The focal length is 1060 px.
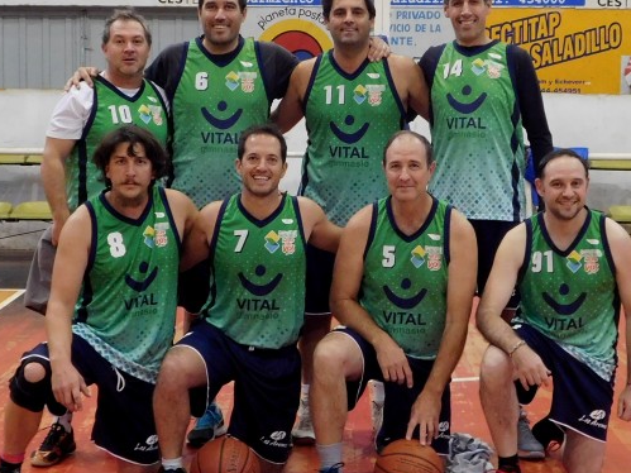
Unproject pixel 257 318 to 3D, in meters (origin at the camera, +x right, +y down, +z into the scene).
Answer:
(-0.20, 0.28, 3.59)

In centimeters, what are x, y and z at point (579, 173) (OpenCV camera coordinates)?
(88, -21, 355)

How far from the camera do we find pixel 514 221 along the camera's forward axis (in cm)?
393

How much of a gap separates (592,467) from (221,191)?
1.64 m

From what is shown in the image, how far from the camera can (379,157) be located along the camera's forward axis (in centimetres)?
396

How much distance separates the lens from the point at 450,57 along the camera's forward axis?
390 cm

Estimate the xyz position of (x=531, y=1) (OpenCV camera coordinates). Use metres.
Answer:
(2.21, -2.39, 10.80)

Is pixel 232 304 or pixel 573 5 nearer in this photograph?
pixel 232 304

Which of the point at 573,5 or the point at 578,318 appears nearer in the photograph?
the point at 578,318

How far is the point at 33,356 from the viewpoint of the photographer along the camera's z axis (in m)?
3.27

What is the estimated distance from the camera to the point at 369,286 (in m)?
3.60

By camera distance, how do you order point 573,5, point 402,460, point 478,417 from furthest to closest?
point 573,5, point 478,417, point 402,460

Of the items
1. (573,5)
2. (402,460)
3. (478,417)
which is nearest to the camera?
(402,460)

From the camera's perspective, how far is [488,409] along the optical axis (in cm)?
349

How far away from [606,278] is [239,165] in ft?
4.27

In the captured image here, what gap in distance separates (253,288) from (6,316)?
349 cm

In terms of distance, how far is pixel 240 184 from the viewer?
3.98m

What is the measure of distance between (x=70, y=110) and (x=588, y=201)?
711 cm

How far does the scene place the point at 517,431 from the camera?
384cm

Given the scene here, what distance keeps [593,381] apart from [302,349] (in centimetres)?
112

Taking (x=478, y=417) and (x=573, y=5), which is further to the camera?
(x=573, y=5)

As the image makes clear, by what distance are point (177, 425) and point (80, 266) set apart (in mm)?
602

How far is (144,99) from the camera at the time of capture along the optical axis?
12.8 feet
